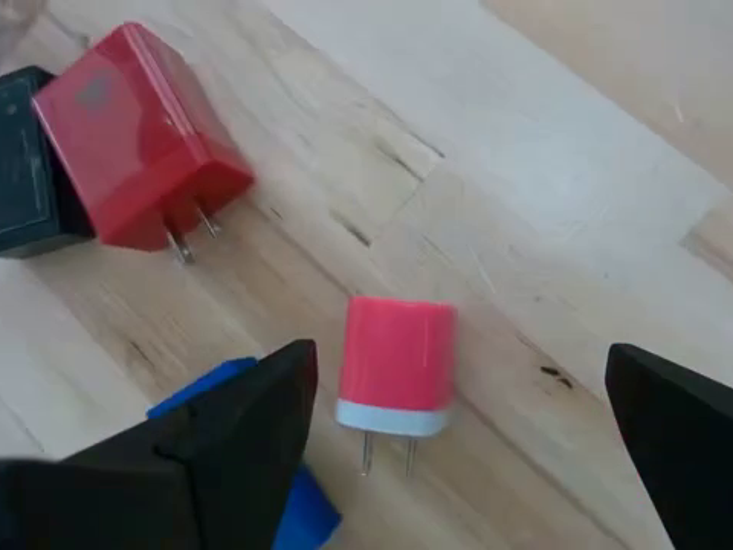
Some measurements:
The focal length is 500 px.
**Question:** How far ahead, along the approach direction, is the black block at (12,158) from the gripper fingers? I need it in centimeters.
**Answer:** 8.0

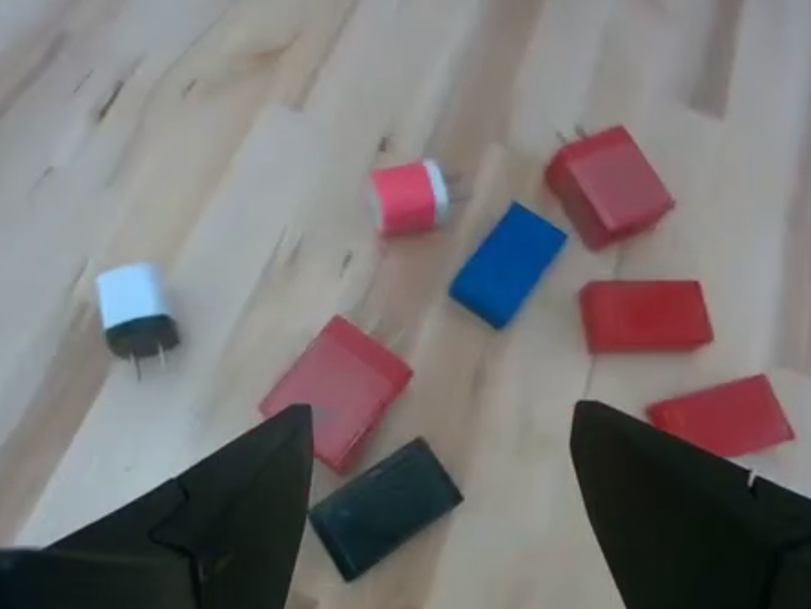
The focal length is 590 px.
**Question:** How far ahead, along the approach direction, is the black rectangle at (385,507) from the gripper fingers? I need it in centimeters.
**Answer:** 11.4

